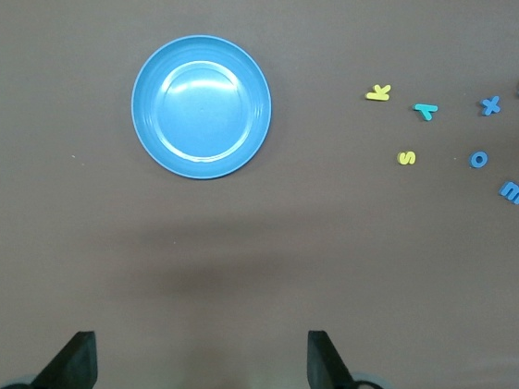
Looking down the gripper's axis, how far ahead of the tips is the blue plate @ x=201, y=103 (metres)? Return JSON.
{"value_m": 0.371}
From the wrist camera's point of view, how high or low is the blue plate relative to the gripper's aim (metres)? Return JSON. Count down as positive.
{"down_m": -0.176}
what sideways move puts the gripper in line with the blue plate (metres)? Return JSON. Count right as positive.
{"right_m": -0.026}
